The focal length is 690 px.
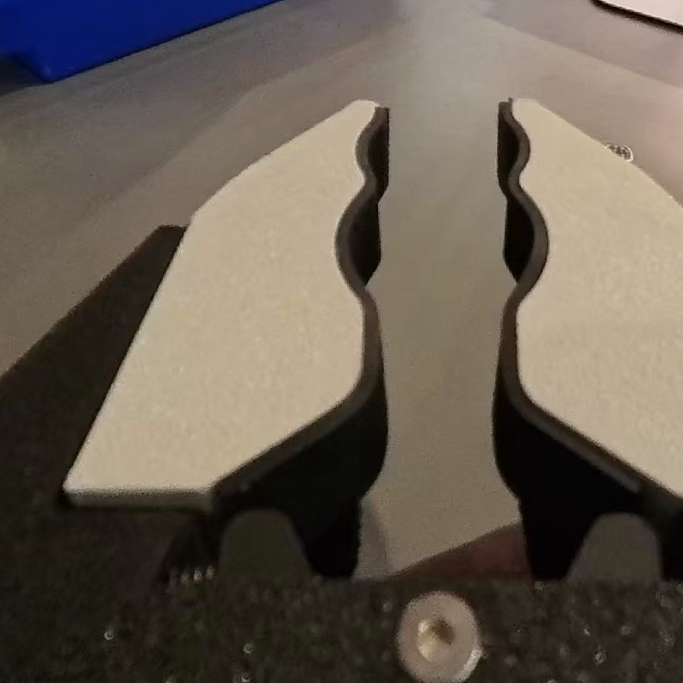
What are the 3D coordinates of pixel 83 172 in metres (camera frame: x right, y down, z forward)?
(-0.119, -0.083, 0.335)

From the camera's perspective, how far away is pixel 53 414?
7.8 centimetres

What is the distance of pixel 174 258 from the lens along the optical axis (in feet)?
0.30

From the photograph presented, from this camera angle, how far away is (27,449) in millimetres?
76

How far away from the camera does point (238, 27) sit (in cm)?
42.4

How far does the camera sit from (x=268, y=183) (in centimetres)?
10.2

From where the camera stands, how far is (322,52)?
0.39 meters

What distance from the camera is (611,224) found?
0.09m

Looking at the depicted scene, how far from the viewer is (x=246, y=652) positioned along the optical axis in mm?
57

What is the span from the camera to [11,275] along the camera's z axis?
29.5cm

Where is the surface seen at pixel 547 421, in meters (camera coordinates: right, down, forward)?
(0.021, 0.007, 0.071)
